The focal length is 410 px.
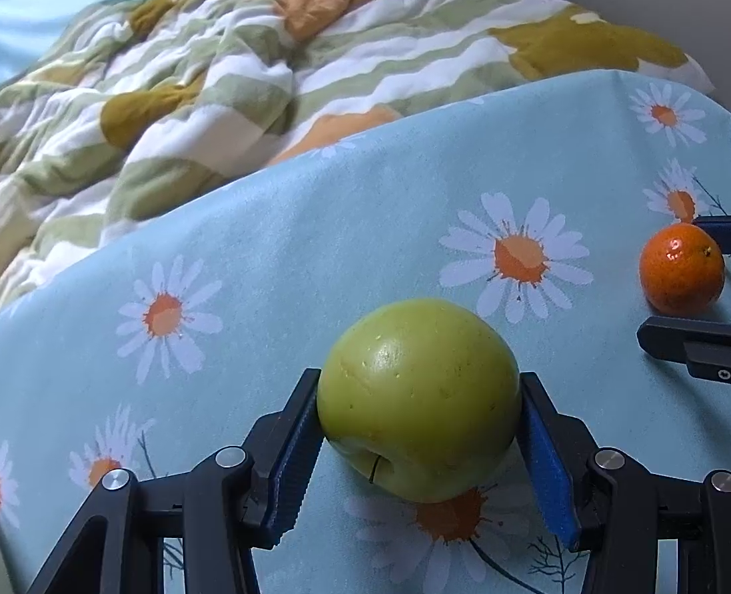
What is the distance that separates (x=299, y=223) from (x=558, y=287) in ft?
0.35

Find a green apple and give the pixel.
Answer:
[417,396]

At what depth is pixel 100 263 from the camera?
17.4 centimetres

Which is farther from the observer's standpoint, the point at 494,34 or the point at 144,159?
the point at 494,34

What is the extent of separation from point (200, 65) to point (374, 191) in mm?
550

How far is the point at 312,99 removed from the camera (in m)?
0.48

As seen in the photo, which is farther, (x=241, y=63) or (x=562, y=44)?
(x=241, y=63)

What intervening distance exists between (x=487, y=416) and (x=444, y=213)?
0.10 metres

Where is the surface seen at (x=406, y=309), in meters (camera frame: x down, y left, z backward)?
(0.003, -0.010, -0.100)

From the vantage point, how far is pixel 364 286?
0.506 feet

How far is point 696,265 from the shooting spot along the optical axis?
0.11 metres

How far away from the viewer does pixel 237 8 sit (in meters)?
0.51

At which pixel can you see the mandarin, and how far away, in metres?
[682,268], 0.114 metres

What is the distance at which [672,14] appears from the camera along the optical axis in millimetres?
431

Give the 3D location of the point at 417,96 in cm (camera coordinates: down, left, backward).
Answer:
(-21.5, -5.1, -40.2)

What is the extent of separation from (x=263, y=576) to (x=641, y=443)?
0.14 meters

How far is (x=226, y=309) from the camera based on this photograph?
0.512 ft

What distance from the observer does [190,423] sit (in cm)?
13.8

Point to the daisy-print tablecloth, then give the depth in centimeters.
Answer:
(290, 266), 16.1 centimeters

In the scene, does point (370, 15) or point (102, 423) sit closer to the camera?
point (102, 423)
